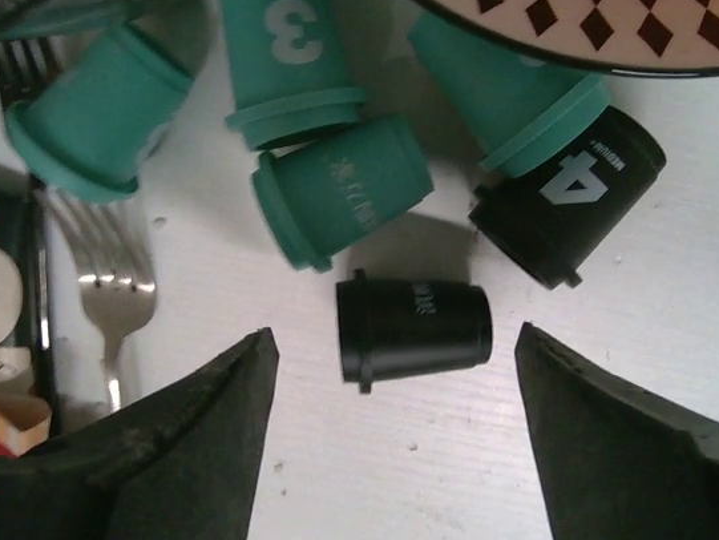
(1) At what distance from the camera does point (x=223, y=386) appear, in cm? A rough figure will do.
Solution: approx. 10 cm
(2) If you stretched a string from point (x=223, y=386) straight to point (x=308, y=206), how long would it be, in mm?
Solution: approx. 50 mm
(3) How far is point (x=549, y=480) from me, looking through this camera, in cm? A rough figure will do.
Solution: approx. 11 cm
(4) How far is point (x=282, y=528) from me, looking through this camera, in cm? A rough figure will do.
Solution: approx. 23 cm
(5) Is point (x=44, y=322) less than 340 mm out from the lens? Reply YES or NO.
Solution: YES
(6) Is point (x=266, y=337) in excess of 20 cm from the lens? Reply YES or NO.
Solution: NO
